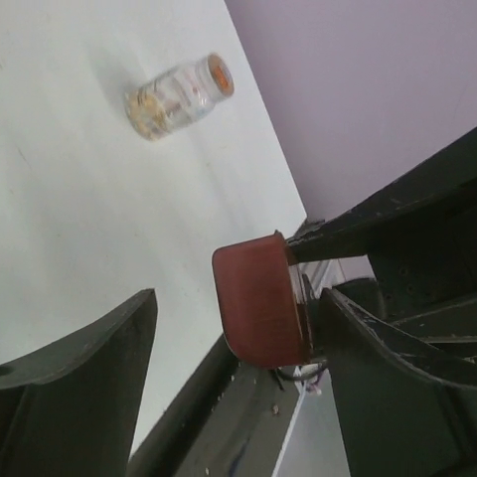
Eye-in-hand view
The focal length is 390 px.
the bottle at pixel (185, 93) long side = 103 mm
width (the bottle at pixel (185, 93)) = 48 mm
